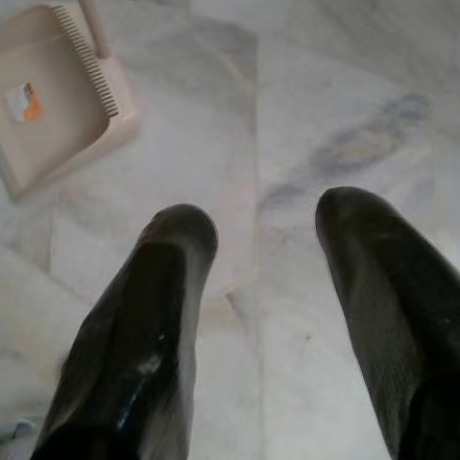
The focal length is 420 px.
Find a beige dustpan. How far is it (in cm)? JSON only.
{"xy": [41, 78], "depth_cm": 70.0}
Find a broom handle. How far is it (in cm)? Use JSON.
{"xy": [94, 21], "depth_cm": 53.3}
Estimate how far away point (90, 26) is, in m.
0.544
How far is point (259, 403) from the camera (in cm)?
64.7
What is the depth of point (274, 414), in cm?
64.6
